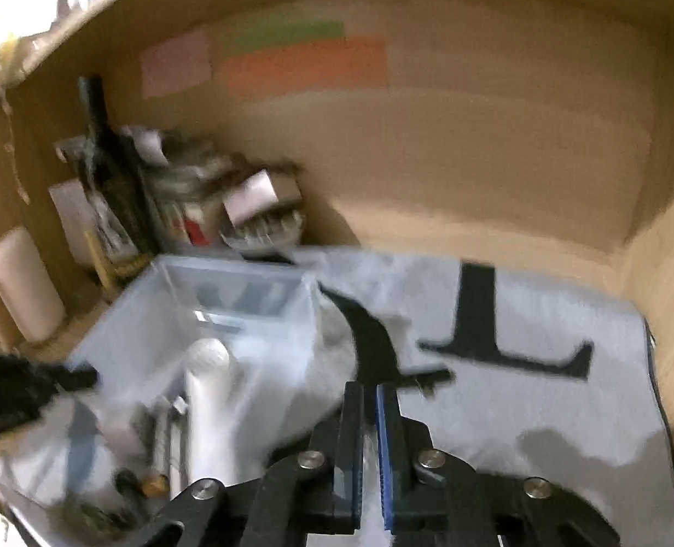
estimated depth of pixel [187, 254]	39.6 centimetres
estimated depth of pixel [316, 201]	44.4 centimetres
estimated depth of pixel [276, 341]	29.7 centimetres
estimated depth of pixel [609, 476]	14.8 centimetres
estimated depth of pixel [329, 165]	41.2 centimetres
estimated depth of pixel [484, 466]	18.3 centimetres
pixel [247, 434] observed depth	22.2 centimetres
